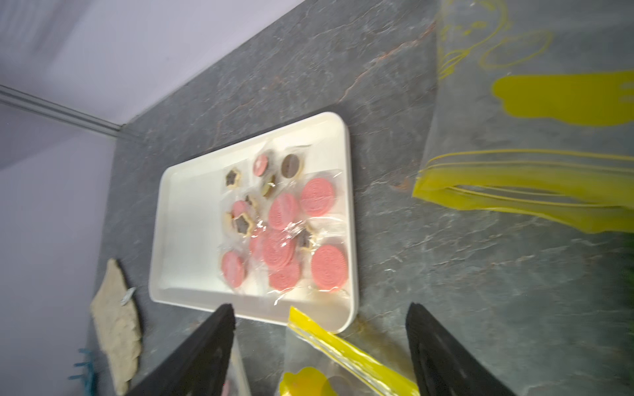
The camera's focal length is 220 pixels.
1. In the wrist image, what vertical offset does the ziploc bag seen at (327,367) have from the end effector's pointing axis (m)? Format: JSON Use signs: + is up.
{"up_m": -0.150}
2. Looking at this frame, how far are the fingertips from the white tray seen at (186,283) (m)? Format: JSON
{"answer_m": 0.383}
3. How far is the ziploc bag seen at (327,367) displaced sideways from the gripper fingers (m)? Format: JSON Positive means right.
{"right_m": 0.007}
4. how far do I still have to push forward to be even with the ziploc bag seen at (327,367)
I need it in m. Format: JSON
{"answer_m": 0.059}
